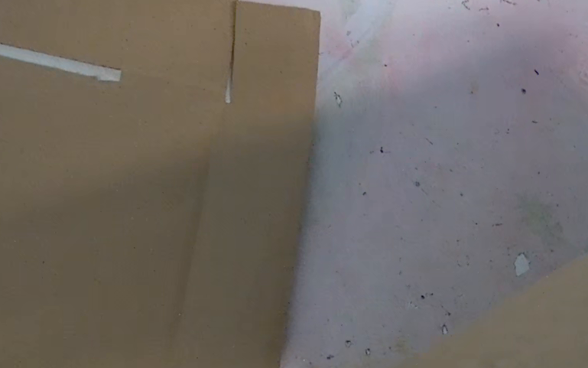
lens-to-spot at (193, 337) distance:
252 millimetres
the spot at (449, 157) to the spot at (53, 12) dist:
215 millimetres
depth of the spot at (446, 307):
262 millimetres
